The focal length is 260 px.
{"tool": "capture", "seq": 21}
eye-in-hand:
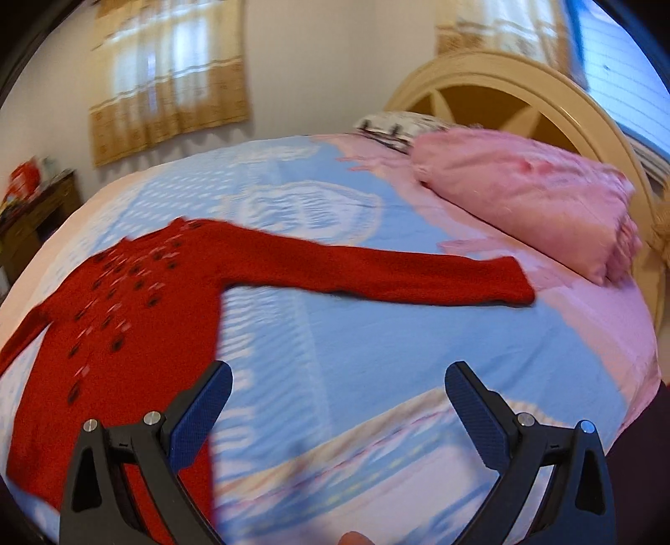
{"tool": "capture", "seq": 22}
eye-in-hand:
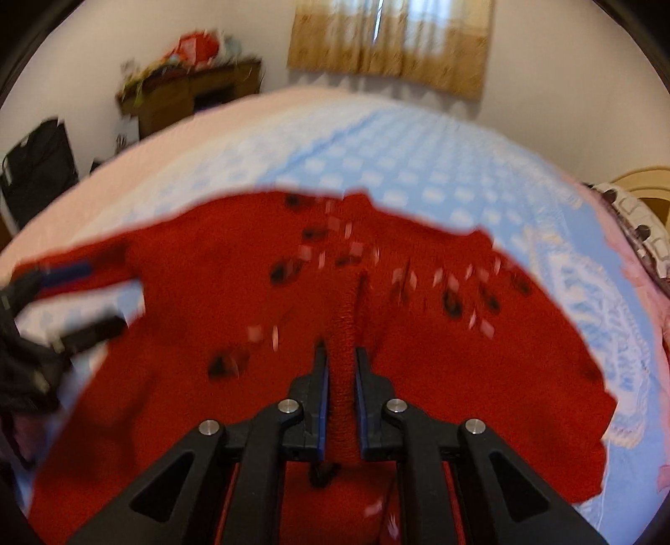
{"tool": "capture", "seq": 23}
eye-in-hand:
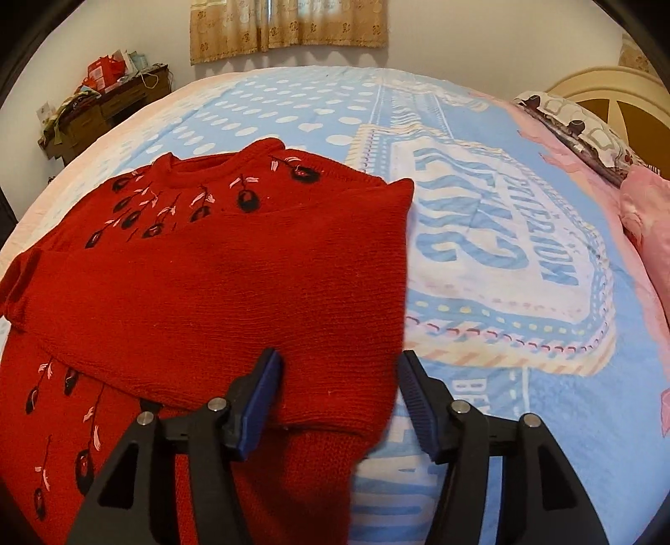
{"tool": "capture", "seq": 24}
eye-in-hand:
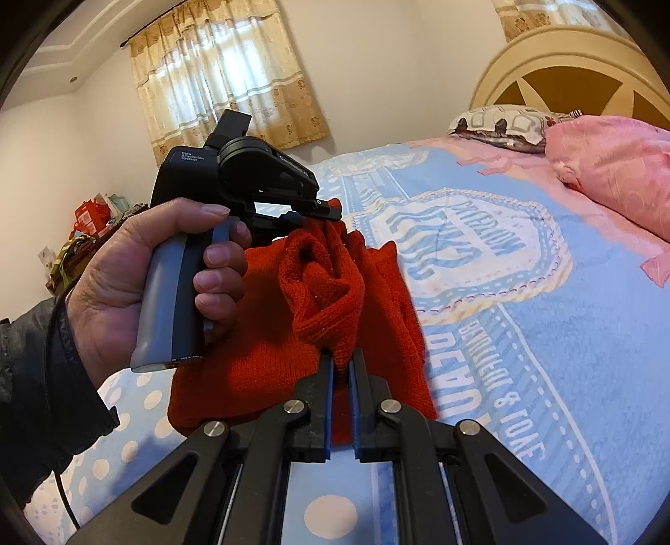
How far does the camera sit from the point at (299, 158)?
76.8 in

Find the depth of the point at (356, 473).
5.2 in

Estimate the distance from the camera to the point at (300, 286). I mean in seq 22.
7.2 in

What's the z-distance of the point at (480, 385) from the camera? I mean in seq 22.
5.7 in

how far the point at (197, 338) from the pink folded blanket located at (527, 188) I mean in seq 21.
22.3 in

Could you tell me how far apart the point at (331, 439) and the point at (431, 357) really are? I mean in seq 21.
4.5 in

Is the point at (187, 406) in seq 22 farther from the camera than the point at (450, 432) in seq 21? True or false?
False

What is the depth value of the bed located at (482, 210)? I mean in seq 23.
7.8 in

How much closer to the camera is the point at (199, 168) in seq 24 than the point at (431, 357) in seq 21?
3.3 in

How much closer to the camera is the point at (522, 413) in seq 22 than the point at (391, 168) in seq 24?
21.6 in

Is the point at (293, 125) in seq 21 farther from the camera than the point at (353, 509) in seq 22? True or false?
True

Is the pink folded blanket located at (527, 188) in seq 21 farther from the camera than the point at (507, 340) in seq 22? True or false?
True

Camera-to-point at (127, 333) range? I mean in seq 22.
5.4 in

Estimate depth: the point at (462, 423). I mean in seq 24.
2.5 in

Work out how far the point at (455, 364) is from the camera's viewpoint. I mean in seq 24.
6.9 in

